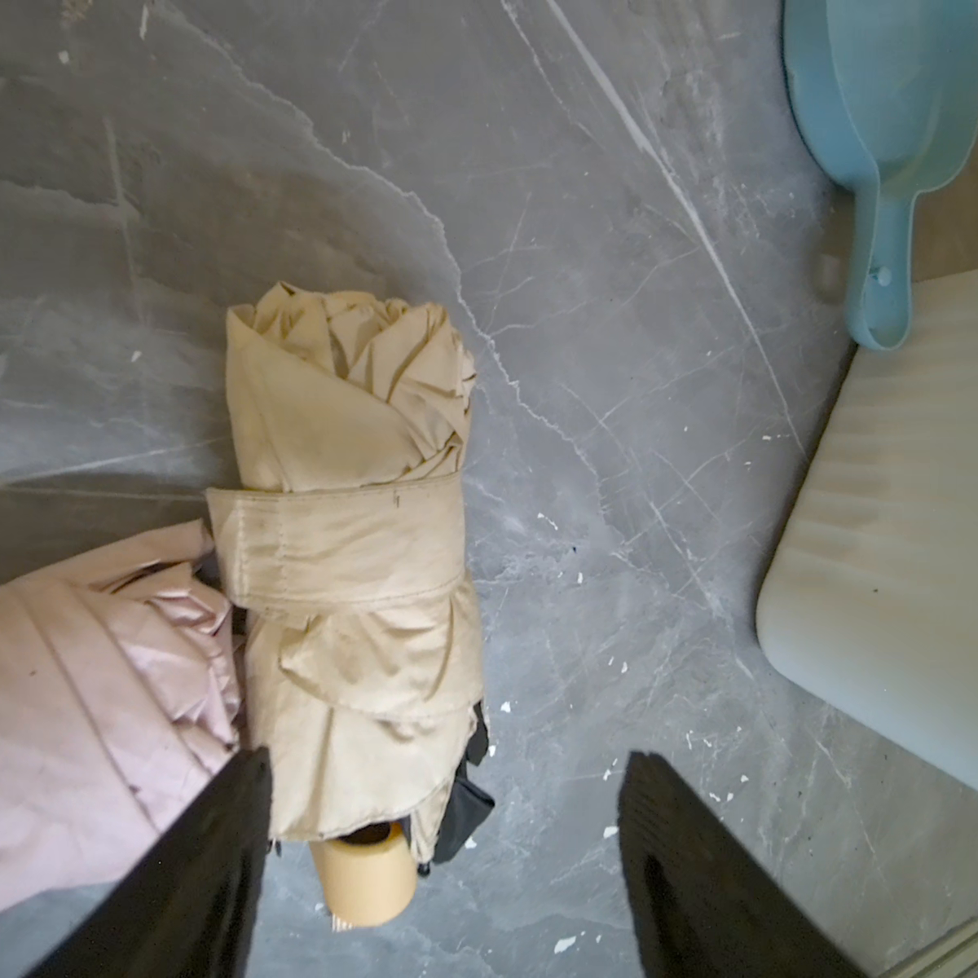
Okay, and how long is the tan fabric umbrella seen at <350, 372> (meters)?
0.128 m
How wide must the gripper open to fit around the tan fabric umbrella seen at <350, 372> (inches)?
2.6 in
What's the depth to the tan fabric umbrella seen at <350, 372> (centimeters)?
13.1 cm
